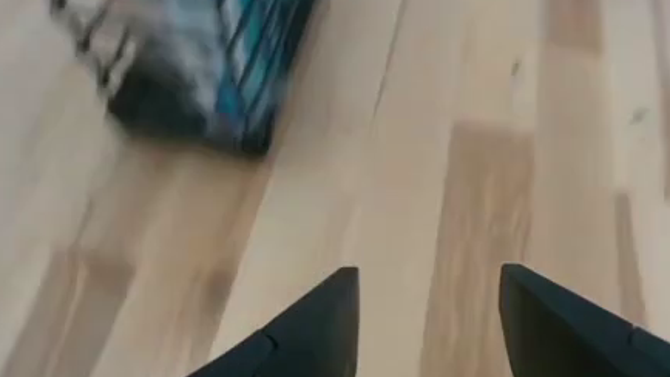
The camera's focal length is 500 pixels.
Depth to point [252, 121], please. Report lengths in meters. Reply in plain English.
The distance between the camera and point [252, 121] comes out to 0.245 m.
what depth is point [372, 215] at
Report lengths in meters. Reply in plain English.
The range from the camera to point [372, 215] is 0.245 m.
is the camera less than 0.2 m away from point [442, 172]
No.
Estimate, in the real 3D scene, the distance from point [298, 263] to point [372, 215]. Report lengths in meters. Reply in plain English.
The distance separating point [298, 263] and point [372, 215] is roughly 0.043 m.
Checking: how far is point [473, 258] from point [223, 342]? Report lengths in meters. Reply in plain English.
The distance of point [473, 258] from point [223, 342] is about 0.118 m.
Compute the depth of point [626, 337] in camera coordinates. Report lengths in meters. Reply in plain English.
The depth at point [626, 337] is 0.067 m.
